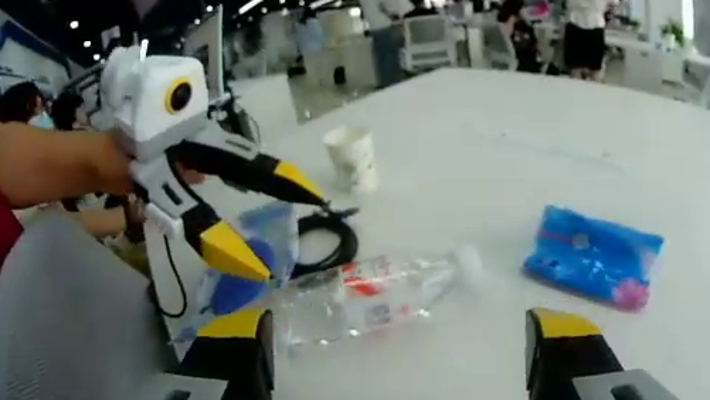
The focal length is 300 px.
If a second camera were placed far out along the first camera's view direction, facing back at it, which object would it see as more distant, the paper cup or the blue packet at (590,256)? the blue packet
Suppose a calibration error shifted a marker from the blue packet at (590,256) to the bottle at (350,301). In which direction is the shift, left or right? left
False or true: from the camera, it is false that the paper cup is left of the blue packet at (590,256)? false
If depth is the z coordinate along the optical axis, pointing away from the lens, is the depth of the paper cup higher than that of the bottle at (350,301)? yes
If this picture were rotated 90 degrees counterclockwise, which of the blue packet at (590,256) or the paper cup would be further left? the paper cup
